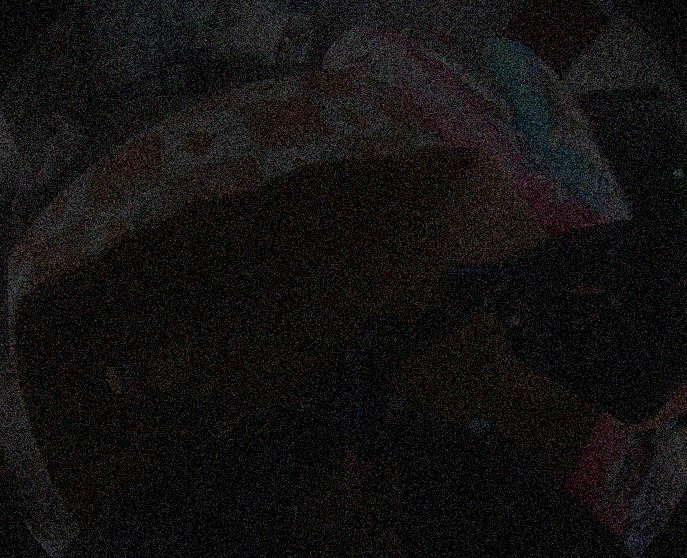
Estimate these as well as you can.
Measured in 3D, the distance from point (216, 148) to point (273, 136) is 6.4 centimetres.
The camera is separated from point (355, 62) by 41.4 centimetres.
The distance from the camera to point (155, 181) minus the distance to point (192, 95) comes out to -66.7 centimetres.
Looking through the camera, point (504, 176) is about 15.1 centimetres away.
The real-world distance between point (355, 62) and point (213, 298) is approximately 56.8 centimetres.
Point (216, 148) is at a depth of 22.7 centimetres.
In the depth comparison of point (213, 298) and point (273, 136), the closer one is point (213, 298).
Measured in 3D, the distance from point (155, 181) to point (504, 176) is 30.7 centimetres.
